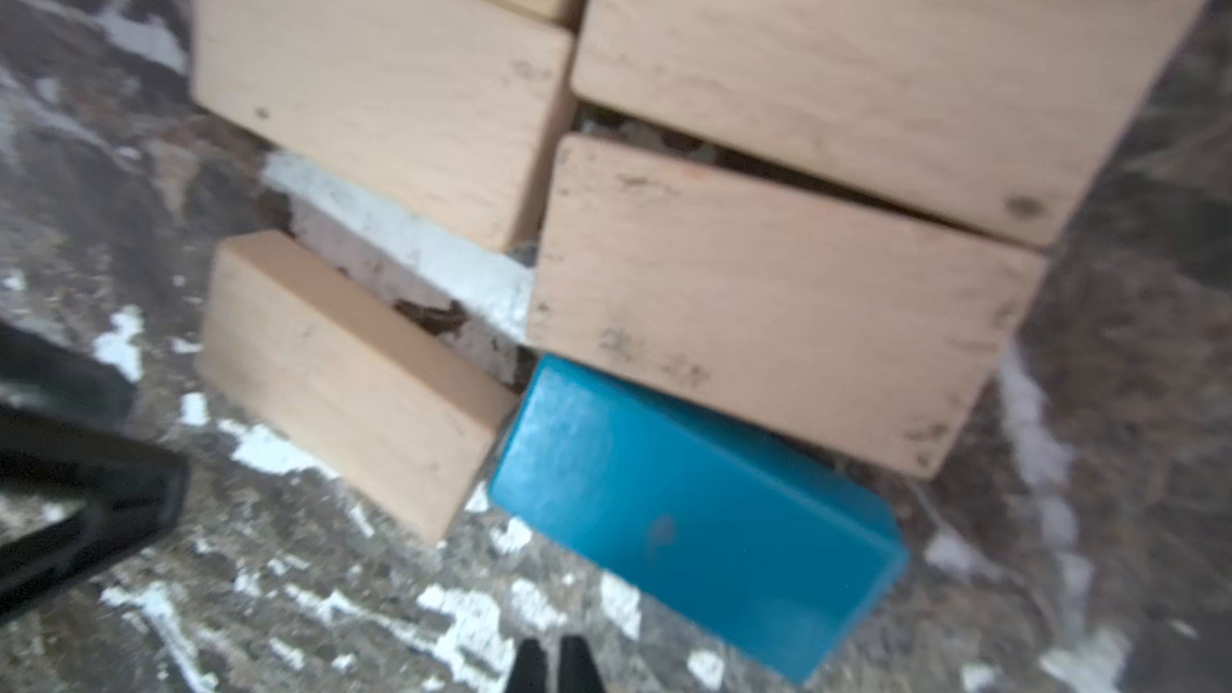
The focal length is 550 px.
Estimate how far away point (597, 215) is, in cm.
7.6
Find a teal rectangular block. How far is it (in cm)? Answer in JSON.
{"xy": [694, 519], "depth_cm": 8.3}
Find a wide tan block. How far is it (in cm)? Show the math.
Pixel: (776, 301)
Endpoints: (542, 247), (996, 369)
Apparent size = √((996 − 542)² + (369 − 247)²) = 470 px
Actual size ≈ 6.0 cm
Depth = focal length × actual size ÷ apparent size = 550 × 6.0 ÷ 470 = 7.0 cm
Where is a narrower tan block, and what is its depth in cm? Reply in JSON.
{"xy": [348, 378], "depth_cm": 9.8}
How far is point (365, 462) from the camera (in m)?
0.10
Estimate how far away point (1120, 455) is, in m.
0.08
